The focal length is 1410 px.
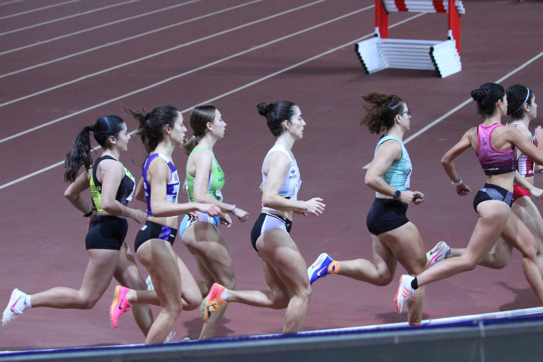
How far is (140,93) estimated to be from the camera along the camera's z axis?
99.7ft

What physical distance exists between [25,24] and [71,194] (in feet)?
118

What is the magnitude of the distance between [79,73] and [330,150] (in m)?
13.7

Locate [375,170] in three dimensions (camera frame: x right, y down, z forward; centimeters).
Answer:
(79, -8, 1082)

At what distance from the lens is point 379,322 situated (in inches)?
467

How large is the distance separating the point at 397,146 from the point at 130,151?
13.0 metres

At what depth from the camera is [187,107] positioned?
91.2 feet

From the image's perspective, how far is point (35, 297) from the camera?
10672 millimetres

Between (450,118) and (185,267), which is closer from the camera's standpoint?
(185,267)

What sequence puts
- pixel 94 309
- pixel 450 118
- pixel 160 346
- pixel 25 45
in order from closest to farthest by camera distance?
1. pixel 160 346
2. pixel 94 309
3. pixel 450 118
4. pixel 25 45

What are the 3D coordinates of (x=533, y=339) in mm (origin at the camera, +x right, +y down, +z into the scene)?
(1088, 657, 5875)

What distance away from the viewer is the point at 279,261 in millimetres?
10141

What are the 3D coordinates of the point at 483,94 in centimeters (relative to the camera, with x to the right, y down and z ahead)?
(169, -69, 1126)

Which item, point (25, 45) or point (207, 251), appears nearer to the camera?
point (207, 251)

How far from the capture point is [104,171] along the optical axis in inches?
418

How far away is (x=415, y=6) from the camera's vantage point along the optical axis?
31469 millimetres

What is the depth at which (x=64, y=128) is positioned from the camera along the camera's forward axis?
26156 millimetres

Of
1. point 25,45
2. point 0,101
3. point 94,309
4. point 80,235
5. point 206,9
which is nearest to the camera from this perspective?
point 94,309

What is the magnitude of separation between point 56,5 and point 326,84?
2487cm

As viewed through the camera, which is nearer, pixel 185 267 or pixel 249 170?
pixel 185 267

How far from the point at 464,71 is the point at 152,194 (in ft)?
72.3

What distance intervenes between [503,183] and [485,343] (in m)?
5.39

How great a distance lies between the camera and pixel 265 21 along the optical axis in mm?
44500
